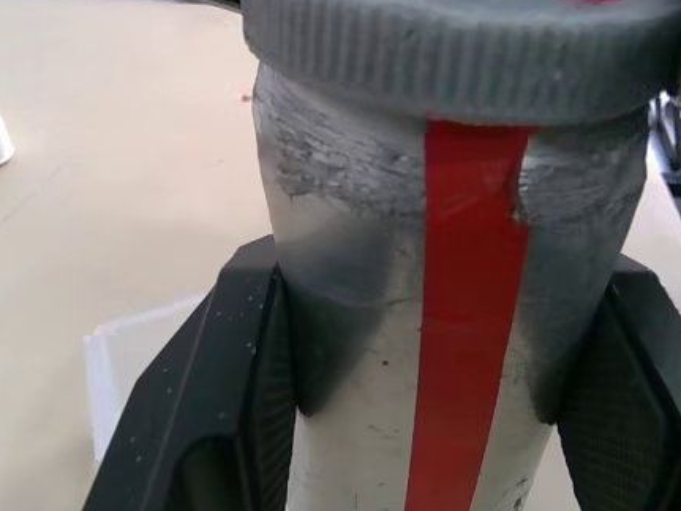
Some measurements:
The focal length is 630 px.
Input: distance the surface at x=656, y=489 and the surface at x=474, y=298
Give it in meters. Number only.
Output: 0.026
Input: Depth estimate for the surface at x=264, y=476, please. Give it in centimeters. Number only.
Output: 6.9
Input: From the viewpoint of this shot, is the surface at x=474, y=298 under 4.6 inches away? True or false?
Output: True.
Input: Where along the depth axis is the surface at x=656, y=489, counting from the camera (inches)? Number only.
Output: 2.4
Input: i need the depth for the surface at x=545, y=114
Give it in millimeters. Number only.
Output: 52
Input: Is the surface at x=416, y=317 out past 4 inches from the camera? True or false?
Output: False.
